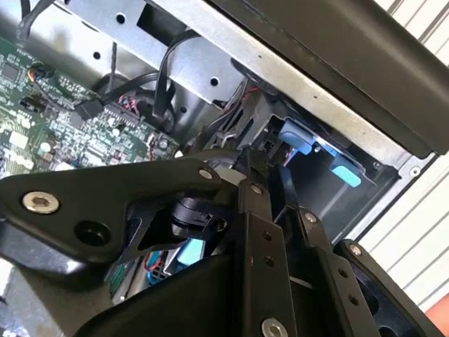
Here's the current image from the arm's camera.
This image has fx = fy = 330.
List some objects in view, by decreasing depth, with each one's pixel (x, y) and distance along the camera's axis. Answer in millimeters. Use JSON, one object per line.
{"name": "black cable", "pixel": [100, 87], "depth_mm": 286}
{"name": "black cable", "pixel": [147, 96], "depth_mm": 272}
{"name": "black cable", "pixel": [136, 83], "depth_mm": 267}
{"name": "black cable connector", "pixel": [87, 110], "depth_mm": 259}
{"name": "black cable connector", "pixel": [39, 70], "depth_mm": 256}
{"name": "black cable", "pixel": [162, 101], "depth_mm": 210}
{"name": "blue plastic latch", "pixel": [341, 167], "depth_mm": 162}
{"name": "blue plastic latch", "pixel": [294, 136], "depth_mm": 156}

